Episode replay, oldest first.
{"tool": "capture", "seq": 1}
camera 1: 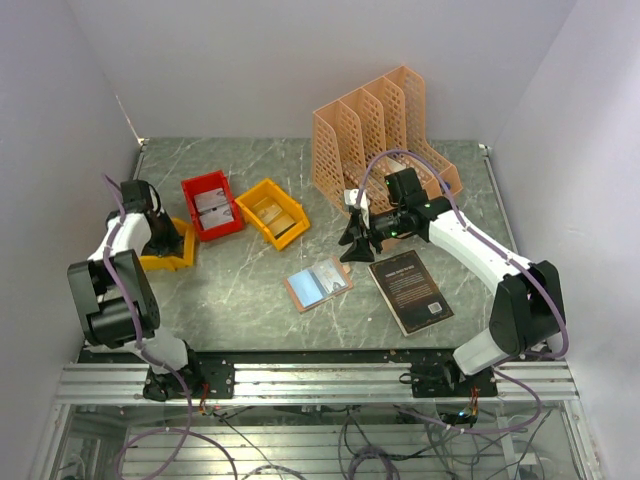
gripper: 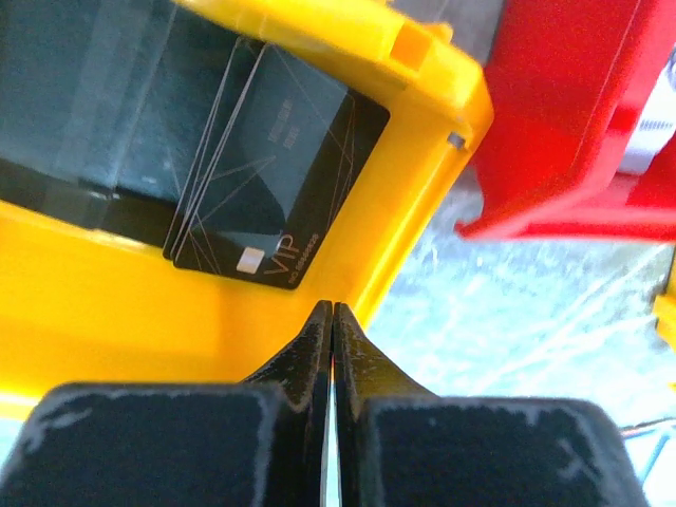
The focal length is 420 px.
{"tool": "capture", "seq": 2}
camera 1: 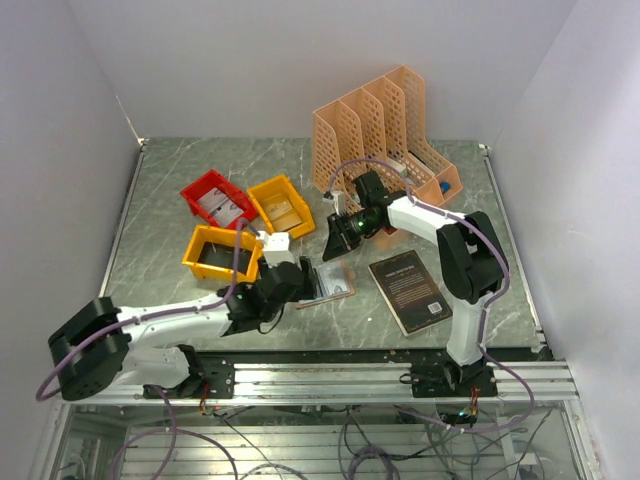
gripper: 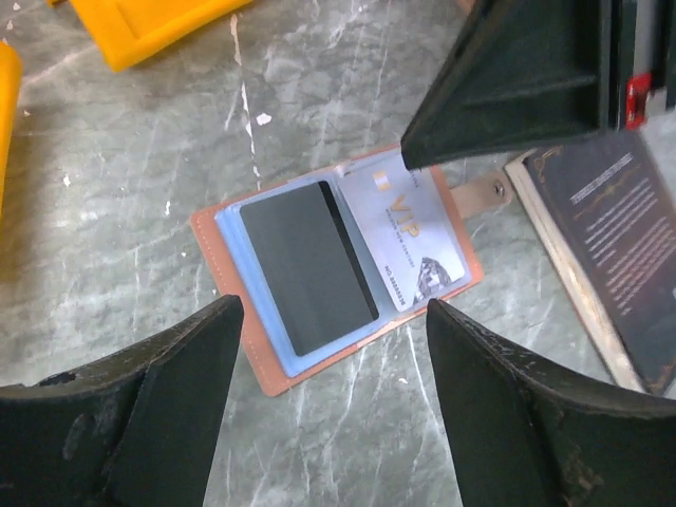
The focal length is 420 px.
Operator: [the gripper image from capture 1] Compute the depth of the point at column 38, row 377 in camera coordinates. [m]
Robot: 0.122
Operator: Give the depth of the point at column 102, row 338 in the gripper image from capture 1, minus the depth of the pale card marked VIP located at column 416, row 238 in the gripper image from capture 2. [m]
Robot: -0.115
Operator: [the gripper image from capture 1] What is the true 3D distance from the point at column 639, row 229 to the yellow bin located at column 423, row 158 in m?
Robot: 0.125
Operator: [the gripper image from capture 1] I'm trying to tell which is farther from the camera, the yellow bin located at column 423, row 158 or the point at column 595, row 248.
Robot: point at column 595, row 248
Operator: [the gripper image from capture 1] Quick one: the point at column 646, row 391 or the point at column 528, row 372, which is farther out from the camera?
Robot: point at column 646, row 391
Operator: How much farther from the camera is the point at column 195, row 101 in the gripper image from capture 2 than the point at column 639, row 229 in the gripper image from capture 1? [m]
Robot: 0.039
